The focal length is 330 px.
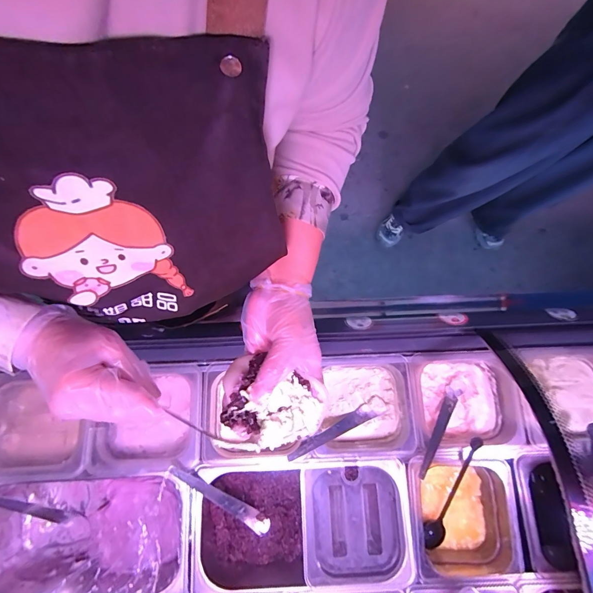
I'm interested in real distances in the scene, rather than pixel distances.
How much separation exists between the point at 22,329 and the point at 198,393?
0.299m

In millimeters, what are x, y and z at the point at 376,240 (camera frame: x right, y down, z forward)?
(375, -266, 1545)

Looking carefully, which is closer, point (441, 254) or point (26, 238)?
point (26, 238)

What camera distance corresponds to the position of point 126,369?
0.951ft

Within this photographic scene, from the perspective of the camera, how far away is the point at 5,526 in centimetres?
53.8

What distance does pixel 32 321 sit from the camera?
28.1cm

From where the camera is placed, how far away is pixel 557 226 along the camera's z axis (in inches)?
60.16

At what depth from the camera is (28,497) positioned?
22.44 inches

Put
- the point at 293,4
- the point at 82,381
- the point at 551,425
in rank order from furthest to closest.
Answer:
the point at 551,425, the point at 82,381, the point at 293,4

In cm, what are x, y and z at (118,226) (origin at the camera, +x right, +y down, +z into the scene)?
(-13.0, -5.2, 23.5)

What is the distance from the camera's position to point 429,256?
5.033 ft

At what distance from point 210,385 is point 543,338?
59.8 cm

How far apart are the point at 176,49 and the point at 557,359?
726 millimetres

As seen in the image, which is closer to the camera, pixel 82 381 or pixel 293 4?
pixel 293 4

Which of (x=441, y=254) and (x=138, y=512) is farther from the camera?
(x=441, y=254)

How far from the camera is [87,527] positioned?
56.6 cm

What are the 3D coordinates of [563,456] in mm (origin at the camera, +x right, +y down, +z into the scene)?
(319, 191, 402)

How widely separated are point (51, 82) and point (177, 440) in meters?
0.512

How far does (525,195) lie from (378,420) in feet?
3.470

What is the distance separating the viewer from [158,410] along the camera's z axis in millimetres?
288

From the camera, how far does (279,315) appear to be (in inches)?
12.67

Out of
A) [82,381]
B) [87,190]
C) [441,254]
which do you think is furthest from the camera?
[441,254]

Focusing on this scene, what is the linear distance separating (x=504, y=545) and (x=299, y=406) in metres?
0.454
